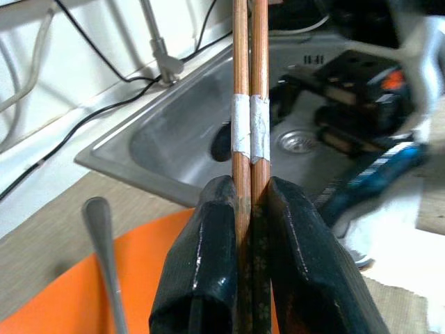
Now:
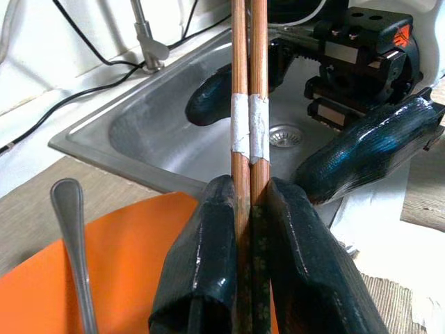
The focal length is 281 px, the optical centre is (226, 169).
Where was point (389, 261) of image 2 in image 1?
[404, 269]
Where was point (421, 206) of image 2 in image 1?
[436, 214]
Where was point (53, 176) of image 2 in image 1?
[80, 191]
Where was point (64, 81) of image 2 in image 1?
[86, 99]
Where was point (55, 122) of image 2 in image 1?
[79, 138]
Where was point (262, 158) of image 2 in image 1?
moved
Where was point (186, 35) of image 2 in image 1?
[199, 47]
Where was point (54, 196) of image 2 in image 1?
[86, 214]
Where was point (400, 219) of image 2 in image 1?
[415, 227]
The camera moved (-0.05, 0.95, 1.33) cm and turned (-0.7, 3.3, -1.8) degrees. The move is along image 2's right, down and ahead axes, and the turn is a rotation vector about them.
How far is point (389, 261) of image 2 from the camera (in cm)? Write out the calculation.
Match in image 1: (404, 269)
Lens distortion: small
Without the rotation = (404, 269) rotated by (0.7, -3.3, 1.8) degrees = (378, 267)
Disparity in x = 378 − 389 = -11 px
Pixels from centre = 378 − 226 = 152 px
Depth = (focal length × move right − pixels from centre × move ahead) / disparity = (281 × (-0.05) − 152 × 1.33) / (-11) = (-14.05 − 202.16) / (-11) = -216.21 / (-11) = 19.7 cm
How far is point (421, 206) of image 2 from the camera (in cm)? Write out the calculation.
Match in image 1: (436, 214)
Lens distortion: small
Without the rotation = (436, 214) rotated by (0.7, -3.3, 1.8) degrees = (410, 215)
Disparity in x = 410 − 421 = -11 px
Pixels from centre = 410 − 226 = 184 px
Depth = (focal length × move right − pixels from centre × move ahead) / disparity = (281 × (-0.05) − 184 × 1.33) / (-11) = (-14.05 − 244.72) / (-11) = -258.77 / (-11) = 23.5 cm
